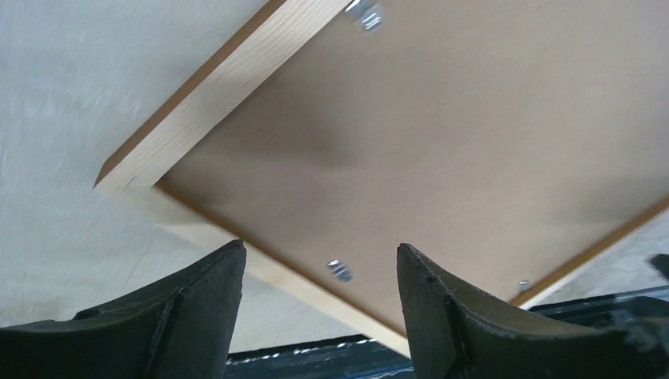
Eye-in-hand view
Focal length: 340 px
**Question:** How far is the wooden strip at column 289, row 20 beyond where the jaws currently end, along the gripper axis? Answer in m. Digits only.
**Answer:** 0.058

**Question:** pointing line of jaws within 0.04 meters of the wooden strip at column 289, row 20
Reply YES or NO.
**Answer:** NO

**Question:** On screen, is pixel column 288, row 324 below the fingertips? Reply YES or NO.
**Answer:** YES

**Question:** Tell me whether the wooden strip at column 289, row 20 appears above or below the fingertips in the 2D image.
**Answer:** above

